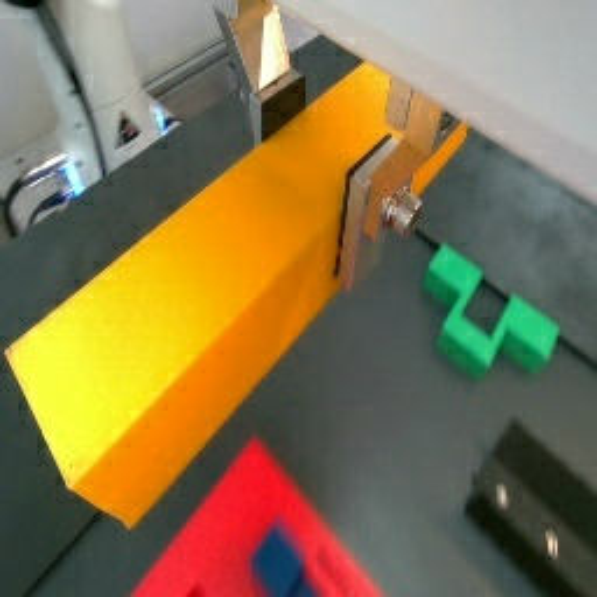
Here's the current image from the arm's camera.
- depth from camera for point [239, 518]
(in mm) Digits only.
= 320
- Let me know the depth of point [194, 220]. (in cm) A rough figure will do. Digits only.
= 13
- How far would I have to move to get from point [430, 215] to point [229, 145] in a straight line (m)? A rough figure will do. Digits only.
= 0.31
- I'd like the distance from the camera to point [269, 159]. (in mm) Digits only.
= 142
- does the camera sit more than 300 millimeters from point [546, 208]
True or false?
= True.
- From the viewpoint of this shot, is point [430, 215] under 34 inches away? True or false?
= True.
